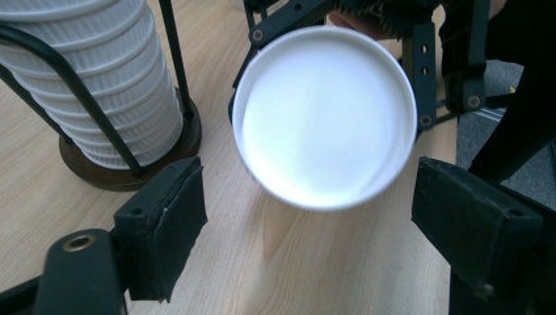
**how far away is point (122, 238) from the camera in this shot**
around 0.064m

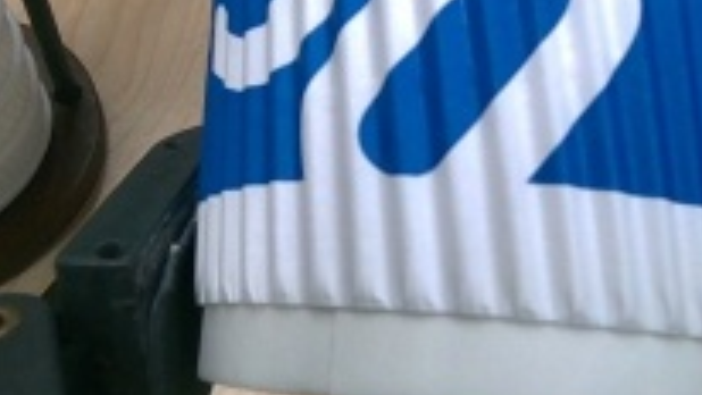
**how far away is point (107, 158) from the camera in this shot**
around 0.240m

